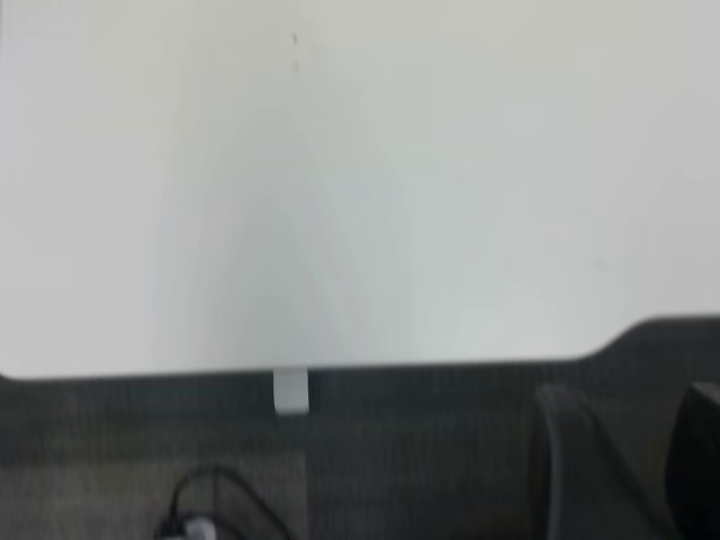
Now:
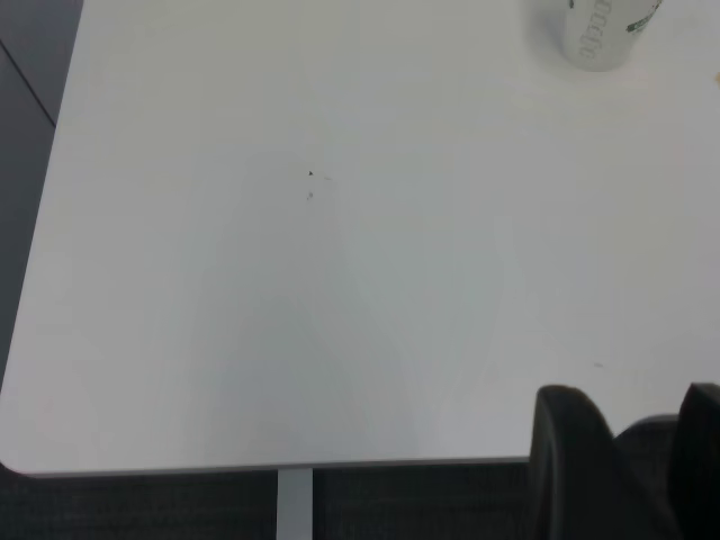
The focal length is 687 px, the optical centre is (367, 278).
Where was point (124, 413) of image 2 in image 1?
[113, 316]
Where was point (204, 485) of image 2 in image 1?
hidden
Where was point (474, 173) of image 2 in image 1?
[478, 48]
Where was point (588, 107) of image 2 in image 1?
out of view
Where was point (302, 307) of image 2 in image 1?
[292, 204]
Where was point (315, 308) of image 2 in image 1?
[306, 205]
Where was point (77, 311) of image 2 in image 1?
[52, 207]
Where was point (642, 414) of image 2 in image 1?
[640, 314]
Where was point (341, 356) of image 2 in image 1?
[334, 256]
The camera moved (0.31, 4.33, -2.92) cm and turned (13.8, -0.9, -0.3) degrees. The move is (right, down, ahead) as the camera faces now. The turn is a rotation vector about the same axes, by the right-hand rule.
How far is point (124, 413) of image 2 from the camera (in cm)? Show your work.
In image 1: (113, 316)
Lens distortion: small
Corrected for the turn = (113, 316) rotated by (-13.8, 0.9, 0.3) degrees = (114, 485)
Disparity in y = 485 - 413 = 72 px
Pixels from centre = 485 - 278 = 207 px
Depth = (focal length * move down - pixels from centre * move ahead) / disparity = (687 * 4.33 - 207 * (-2.92)) / 72 = (2974.71 - (-604.44)) / 72 = 3579.15 / 72 = 49.7 cm
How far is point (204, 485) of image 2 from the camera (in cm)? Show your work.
In image 1: hidden, so can't triangulate
Estimated depth ≈ 130.8 cm
